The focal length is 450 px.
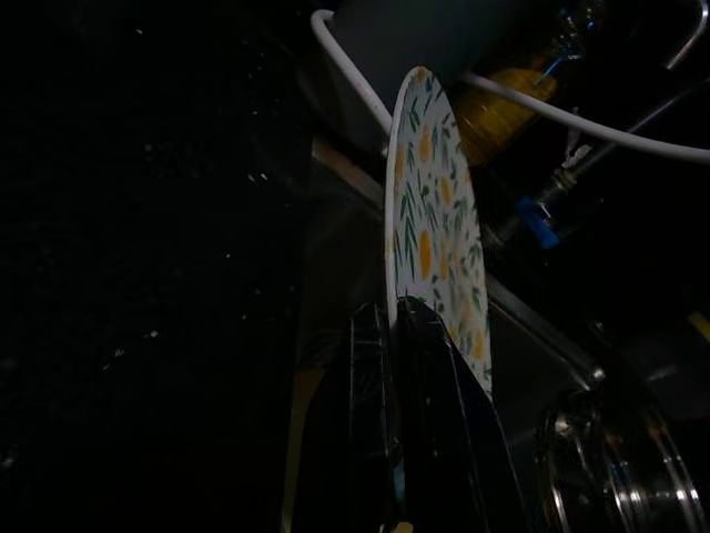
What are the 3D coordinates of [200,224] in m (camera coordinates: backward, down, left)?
(-0.210, -0.019, 0.073)

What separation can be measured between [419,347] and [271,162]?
0.763ft

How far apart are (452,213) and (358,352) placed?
0.147 metres

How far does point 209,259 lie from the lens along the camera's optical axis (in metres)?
0.203

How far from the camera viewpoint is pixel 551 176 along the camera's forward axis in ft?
1.602

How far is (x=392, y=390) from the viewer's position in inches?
3.16

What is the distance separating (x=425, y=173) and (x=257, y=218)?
10.6cm

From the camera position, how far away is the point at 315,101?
0.377 meters

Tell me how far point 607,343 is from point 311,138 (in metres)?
0.493

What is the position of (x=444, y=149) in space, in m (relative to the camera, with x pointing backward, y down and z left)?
(-0.207, -0.053, -0.039)

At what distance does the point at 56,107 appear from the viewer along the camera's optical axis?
17.7 centimetres

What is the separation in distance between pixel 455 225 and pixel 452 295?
3.5cm

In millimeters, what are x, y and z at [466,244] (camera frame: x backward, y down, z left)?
(-236, -11, -56)

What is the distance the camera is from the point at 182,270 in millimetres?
187

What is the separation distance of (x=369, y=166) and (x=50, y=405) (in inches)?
13.56

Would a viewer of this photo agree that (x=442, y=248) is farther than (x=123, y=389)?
Yes

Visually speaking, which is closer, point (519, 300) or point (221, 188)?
point (221, 188)

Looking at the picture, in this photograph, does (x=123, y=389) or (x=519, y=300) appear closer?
(x=123, y=389)

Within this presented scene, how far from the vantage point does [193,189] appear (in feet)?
0.717

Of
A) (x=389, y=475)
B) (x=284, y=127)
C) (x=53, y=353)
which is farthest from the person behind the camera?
(x=284, y=127)

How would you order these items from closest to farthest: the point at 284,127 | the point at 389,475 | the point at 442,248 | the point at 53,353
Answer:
1. the point at 389,475
2. the point at 53,353
3. the point at 442,248
4. the point at 284,127

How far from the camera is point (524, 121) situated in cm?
44.2

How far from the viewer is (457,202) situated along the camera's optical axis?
22.7 cm
